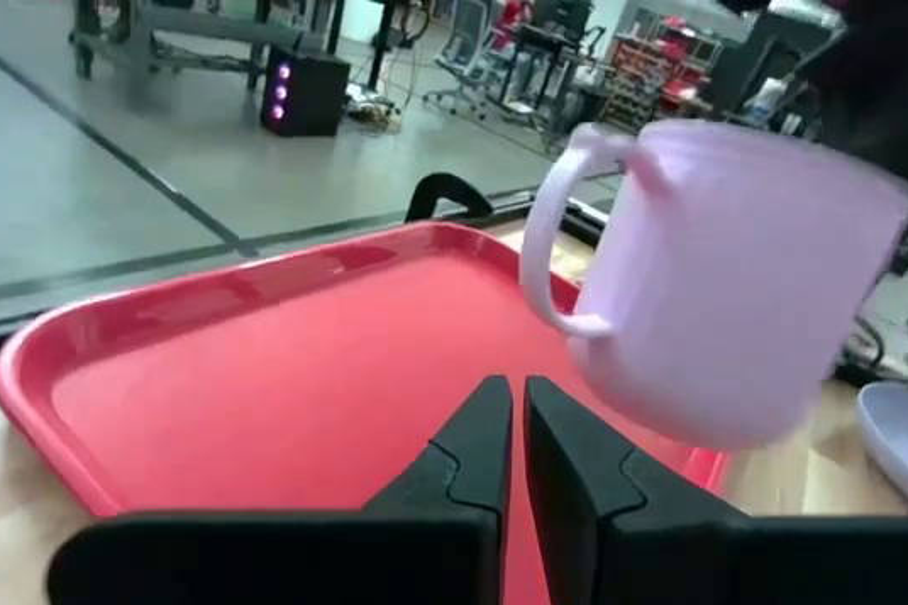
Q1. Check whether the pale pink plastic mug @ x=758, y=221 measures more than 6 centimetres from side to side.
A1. Yes

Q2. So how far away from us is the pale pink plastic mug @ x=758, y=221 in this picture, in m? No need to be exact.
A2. Maybe 0.15 metres.

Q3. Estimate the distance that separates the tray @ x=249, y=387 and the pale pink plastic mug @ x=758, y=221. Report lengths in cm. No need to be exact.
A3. Just about 29 centimetres.

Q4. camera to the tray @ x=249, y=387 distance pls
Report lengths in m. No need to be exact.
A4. Approximately 0.34 metres.

